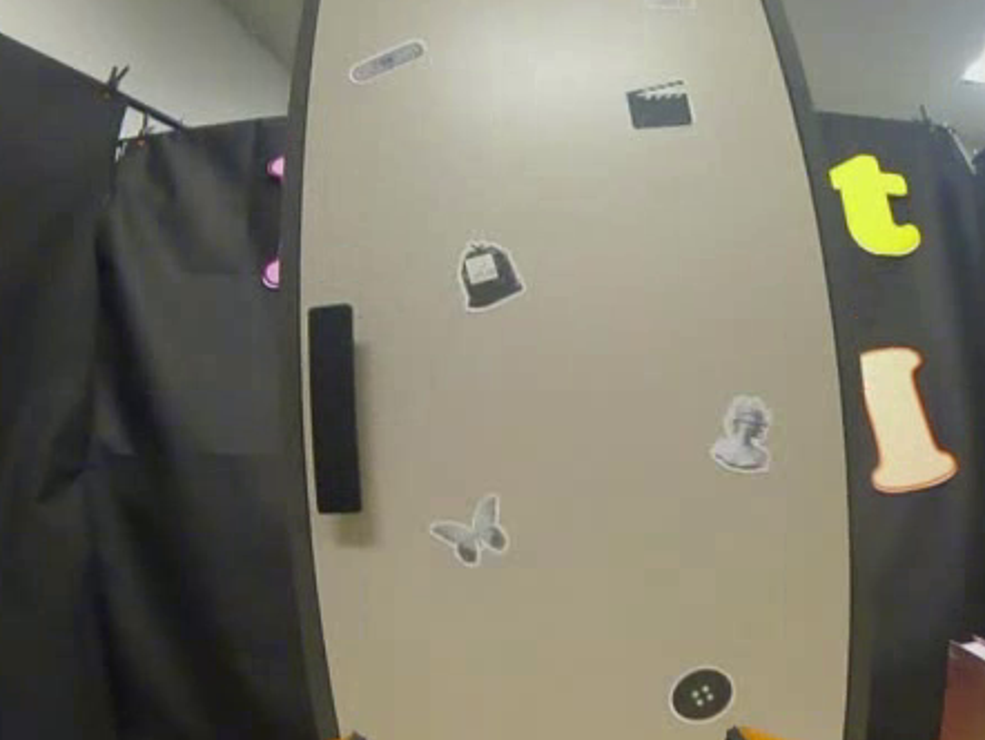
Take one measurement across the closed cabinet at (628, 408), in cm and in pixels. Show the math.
Actual size ~ 34.6 cm
Edge pixels: (305, 444), (841, 385)
Size in the image = sqrt((841 - 305)**2 + (444 - 385)**2) = 539 px
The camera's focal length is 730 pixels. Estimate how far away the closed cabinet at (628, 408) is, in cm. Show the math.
Distance from the camera = focal length * actual size / size in the image = 730 * 34.6 / 539 = 46.9 cm
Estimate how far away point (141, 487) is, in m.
1.216
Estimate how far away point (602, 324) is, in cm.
45.3
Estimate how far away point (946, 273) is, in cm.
124.8
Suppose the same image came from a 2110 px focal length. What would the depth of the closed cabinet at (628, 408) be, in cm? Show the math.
Distance from the camera = focal length * actual size / size in the image = 2110 * 34.6 / 539 = 135.4 cm
